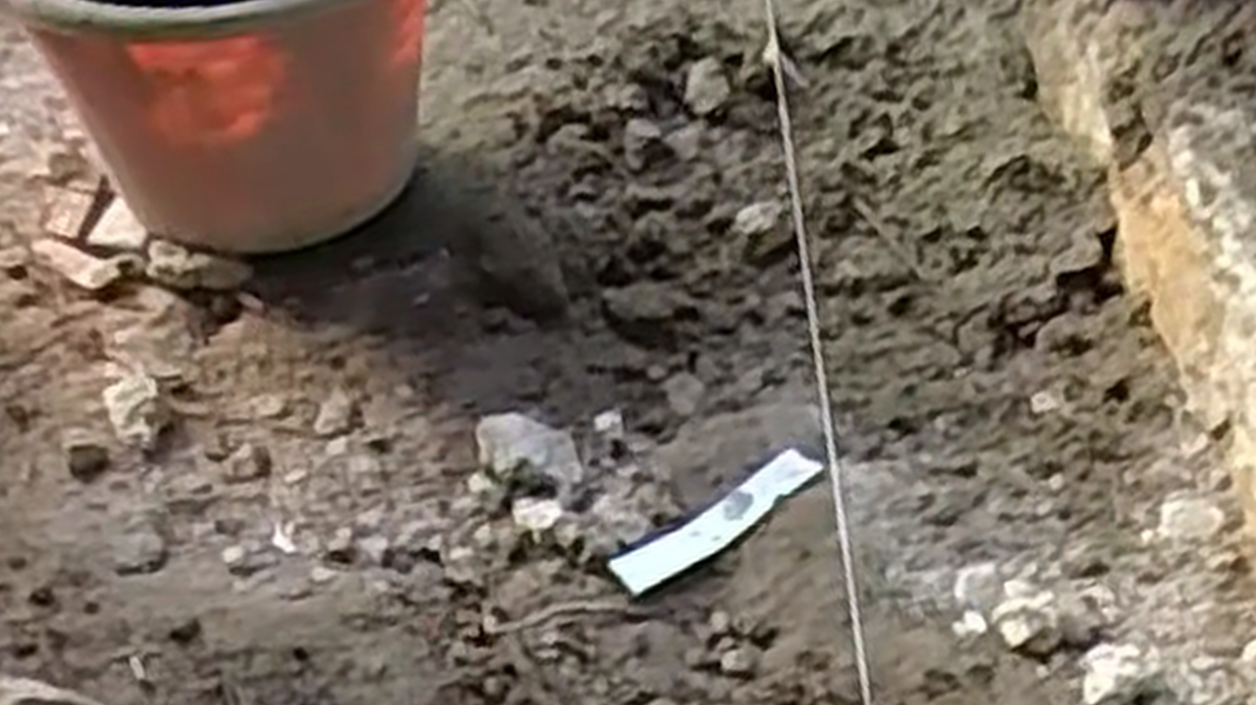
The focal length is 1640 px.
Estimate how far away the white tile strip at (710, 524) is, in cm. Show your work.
Edges: (619, 585), (818, 462)
Physical size ≈ 10.9 cm
Size in pixels = √((818 - 619)² + (585 - 462)²) = 234 px
Depth = focal length · physical size / size in pixels = 1640 · 10.9 / 234 = 76.4 cm
